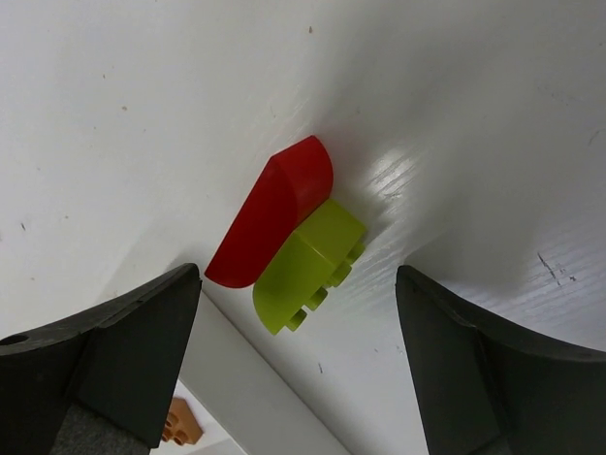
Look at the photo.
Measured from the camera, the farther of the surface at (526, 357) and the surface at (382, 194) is the surface at (382, 194).
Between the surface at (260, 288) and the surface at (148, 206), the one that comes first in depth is the surface at (260, 288).
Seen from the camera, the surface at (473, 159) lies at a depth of 119 mm.
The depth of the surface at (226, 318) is 206 mm.
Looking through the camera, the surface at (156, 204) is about 194 mm away.
